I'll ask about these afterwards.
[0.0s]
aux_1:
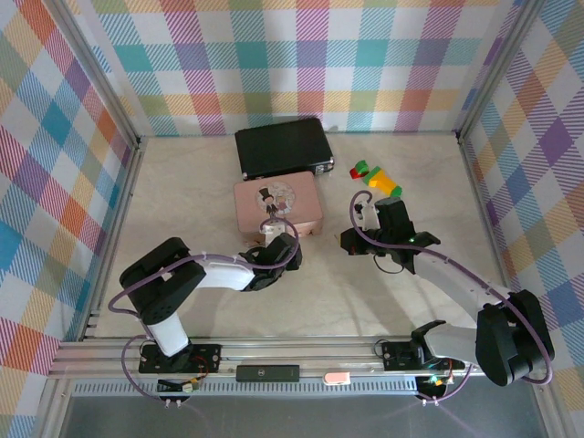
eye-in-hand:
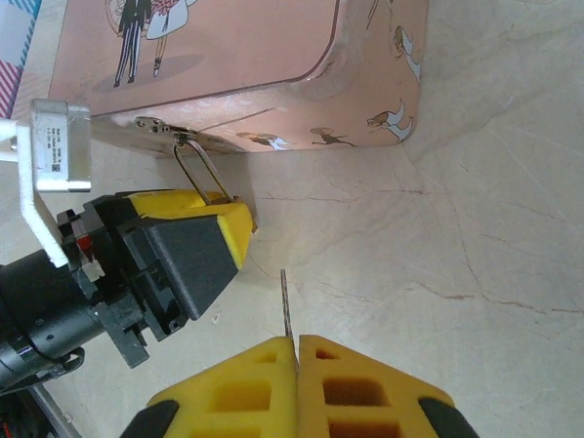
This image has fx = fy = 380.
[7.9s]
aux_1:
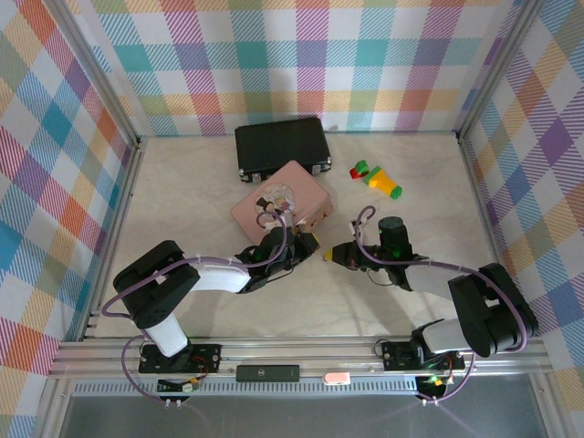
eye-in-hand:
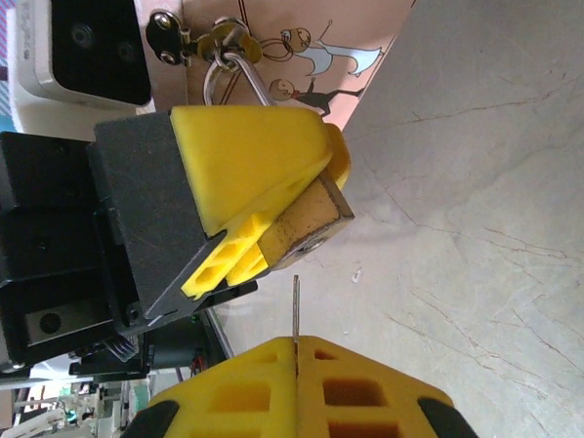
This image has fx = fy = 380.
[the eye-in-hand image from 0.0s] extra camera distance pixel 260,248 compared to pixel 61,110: 0.082 meters.
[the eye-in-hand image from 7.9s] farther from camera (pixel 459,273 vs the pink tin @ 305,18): Pixel 459,273.
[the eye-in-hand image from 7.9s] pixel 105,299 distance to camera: 0.124 meters.
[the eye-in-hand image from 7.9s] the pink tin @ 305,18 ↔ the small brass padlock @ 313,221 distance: 0.066 meters.
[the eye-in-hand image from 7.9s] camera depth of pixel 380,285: 0.203 meters.
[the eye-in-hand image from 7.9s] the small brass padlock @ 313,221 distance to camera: 0.103 meters.
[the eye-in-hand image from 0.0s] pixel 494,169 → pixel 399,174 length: 0.045 meters.
